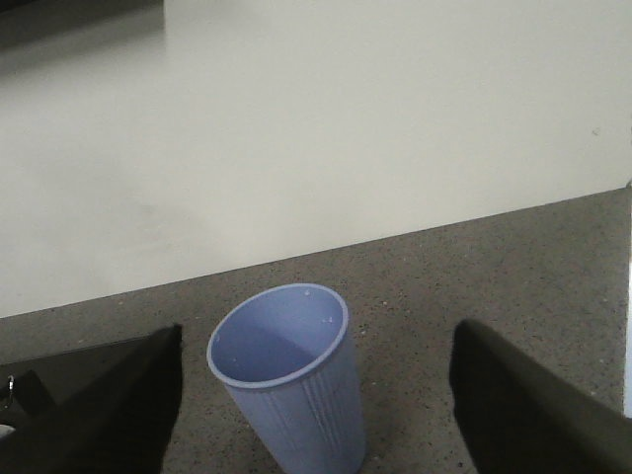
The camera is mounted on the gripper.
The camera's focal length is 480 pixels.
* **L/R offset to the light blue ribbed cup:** Left by 2.5 cm.
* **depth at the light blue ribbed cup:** 32.9 cm.
